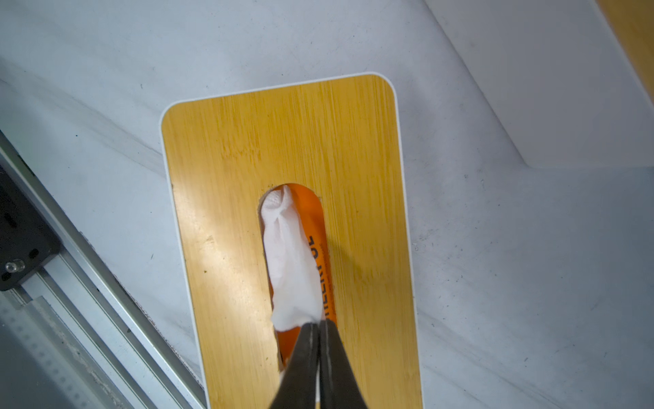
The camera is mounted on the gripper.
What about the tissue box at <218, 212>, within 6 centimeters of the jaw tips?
No.

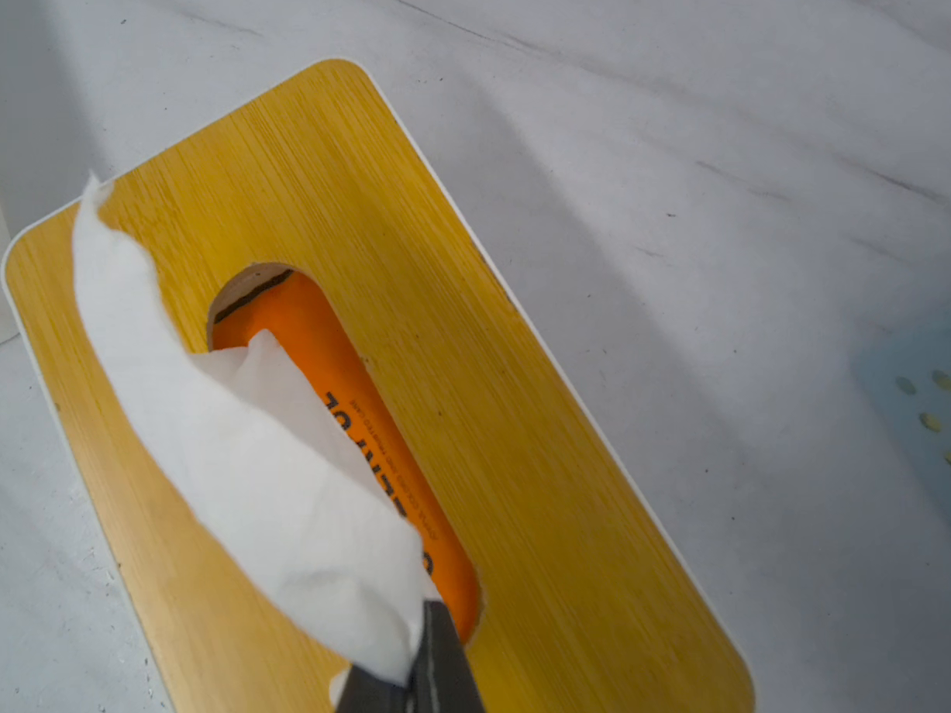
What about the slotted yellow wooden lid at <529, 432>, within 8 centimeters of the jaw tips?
Yes.

